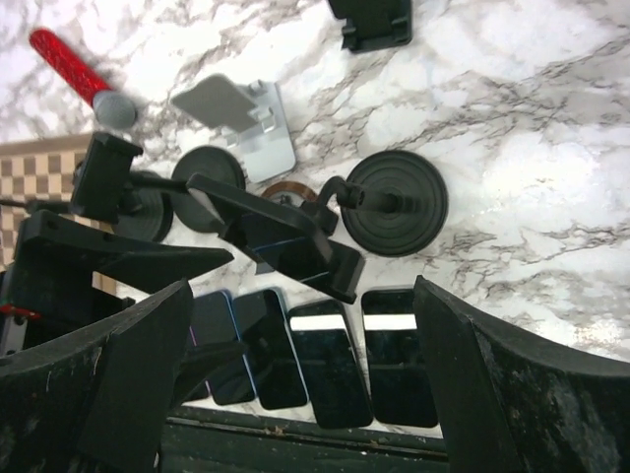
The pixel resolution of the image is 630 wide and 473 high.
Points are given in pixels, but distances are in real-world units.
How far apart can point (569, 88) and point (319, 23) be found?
0.878 feet

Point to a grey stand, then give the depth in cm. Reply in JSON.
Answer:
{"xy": [236, 113], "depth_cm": 40.8}

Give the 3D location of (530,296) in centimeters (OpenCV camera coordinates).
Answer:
(20.3, 5.5, 36.6)

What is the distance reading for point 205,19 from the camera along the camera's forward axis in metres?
0.499

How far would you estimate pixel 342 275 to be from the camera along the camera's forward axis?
210 millimetres

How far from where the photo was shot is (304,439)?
469 mm

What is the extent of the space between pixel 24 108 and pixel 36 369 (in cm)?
77.3

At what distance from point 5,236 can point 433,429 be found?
2.365ft

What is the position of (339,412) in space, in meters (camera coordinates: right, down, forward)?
(0.025, 0.198, 0.440)

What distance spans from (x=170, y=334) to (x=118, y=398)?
0.112 feet

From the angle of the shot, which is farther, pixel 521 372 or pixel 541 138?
pixel 541 138

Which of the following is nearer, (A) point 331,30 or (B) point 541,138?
(B) point 541,138

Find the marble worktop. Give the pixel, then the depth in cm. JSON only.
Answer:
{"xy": [512, 127], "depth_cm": 36.6}

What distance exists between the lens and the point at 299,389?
457 mm

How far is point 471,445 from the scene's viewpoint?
0.303 feet

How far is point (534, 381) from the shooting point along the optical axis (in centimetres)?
6.4

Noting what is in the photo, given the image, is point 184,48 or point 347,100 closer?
point 347,100

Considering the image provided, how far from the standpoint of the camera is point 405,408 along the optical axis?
41.0 centimetres

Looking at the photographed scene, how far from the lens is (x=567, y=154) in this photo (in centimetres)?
34.9

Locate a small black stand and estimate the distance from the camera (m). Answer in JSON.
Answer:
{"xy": [369, 20], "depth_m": 0.384}

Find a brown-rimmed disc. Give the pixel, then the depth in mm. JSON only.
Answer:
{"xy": [284, 192], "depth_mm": 455}
